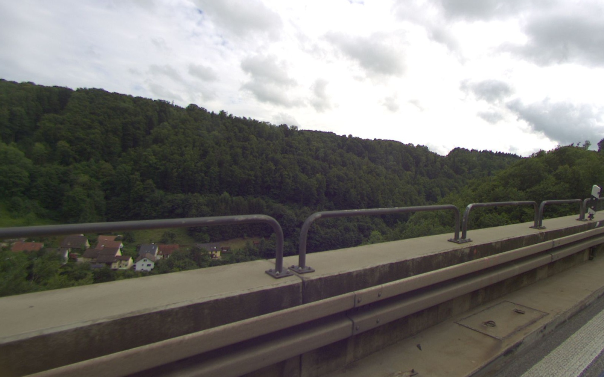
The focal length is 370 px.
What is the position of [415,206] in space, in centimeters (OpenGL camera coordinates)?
(105, -16, -340)

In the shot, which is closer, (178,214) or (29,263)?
(178,214)

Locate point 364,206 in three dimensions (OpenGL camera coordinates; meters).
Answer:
(0.52, -0.14, -3.02)

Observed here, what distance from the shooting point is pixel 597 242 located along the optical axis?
21.4 ft

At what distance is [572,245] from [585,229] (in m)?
0.66

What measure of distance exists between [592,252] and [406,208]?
571 cm

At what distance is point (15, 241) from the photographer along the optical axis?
42.3 ft

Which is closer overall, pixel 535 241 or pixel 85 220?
pixel 85 220

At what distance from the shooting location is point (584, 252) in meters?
6.47

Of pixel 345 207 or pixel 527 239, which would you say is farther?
pixel 527 239

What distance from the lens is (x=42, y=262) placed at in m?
15.1

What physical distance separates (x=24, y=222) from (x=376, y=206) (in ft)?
7.62

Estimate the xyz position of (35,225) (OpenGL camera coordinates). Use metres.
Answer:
(-1.17, -0.16, -1.70)

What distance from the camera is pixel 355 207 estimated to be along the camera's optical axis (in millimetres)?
2967

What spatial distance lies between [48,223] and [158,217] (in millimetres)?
468

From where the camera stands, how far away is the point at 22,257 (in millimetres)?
15556

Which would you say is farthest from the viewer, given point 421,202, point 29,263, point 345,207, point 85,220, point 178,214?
point 29,263

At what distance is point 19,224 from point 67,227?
0.63 ft

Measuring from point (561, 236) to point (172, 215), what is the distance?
536 centimetres

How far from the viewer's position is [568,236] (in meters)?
5.38

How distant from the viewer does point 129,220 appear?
192 centimetres

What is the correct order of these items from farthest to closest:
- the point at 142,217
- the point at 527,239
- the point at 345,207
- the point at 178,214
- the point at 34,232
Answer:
the point at 527,239, the point at 345,207, the point at 178,214, the point at 142,217, the point at 34,232

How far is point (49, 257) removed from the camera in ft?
50.2
